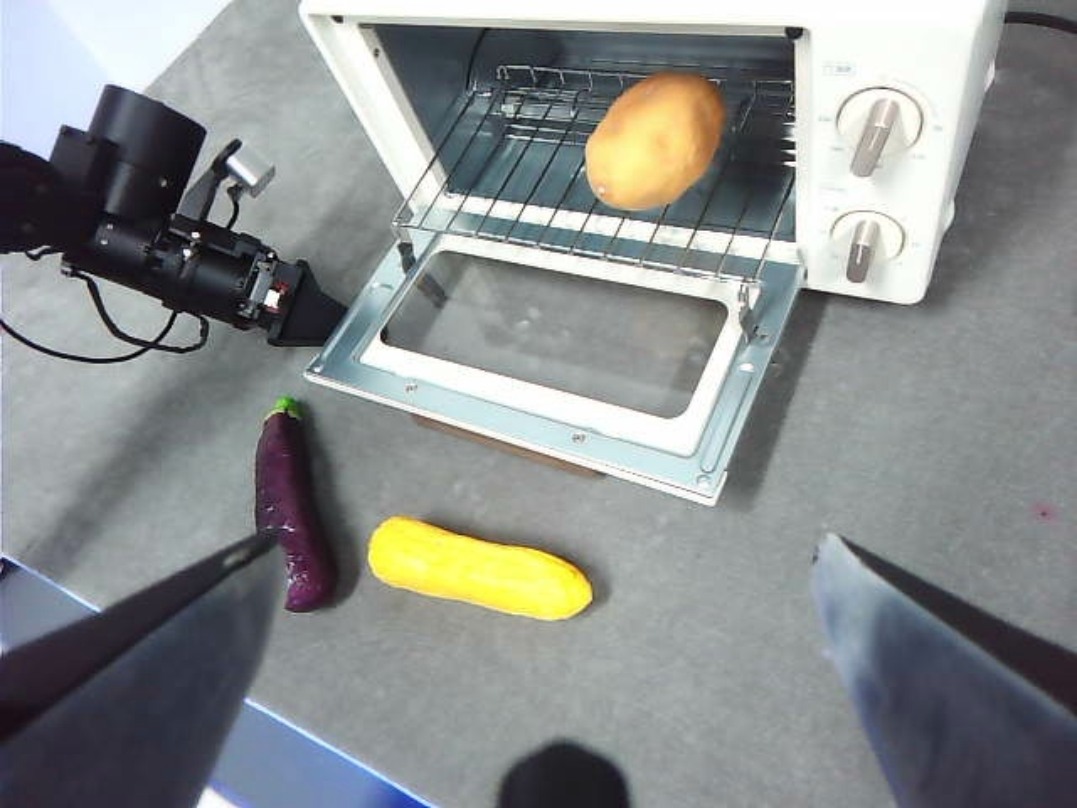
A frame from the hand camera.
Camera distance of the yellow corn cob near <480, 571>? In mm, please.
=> I'd estimate 413 millimeters.
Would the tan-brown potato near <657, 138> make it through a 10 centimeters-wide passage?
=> Yes
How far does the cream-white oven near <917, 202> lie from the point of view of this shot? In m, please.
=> That's 0.377 meters.
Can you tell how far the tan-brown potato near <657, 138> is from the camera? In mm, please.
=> Approximately 409 millimeters.
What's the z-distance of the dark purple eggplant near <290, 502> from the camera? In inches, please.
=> Close to 18.4 inches.
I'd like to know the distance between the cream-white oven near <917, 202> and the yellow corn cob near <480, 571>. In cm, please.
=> That's roughly 29.3 centimeters.
